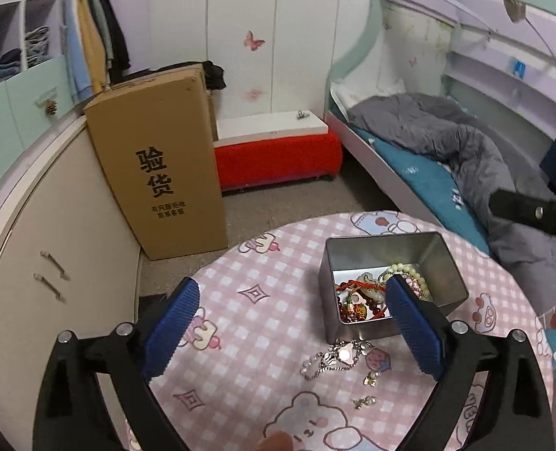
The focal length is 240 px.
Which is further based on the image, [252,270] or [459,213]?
[459,213]

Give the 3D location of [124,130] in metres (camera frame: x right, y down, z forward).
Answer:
(-0.528, -0.310, 0.659)

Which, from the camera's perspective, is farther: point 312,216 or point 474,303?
point 312,216

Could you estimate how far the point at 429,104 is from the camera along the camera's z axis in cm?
117.4

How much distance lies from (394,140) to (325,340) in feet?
3.763

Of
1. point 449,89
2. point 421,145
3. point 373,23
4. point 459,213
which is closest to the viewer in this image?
point 459,213

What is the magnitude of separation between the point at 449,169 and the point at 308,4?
1235mm

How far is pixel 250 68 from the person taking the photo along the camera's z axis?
122.2cm

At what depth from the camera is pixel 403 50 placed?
1.247 metres

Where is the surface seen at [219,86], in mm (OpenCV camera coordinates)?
(-322, -730, 1115)

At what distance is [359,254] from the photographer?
26.0 cm

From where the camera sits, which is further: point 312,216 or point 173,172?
point 312,216

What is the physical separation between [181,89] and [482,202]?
43.85 inches

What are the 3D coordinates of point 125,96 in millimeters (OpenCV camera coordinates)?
(-494, -396, 577)

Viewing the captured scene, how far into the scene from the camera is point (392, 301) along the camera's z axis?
10.1 centimetres

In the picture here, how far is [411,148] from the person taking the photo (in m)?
1.032

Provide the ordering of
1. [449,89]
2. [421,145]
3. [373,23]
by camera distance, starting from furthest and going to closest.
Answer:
[449,89]
[373,23]
[421,145]

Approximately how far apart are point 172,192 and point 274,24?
3.601ft

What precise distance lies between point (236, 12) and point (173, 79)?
810 mm

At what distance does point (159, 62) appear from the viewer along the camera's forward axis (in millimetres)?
1028

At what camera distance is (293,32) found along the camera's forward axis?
1.099 meters

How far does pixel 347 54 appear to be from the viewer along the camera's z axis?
1.246m

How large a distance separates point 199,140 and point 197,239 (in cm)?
49.6
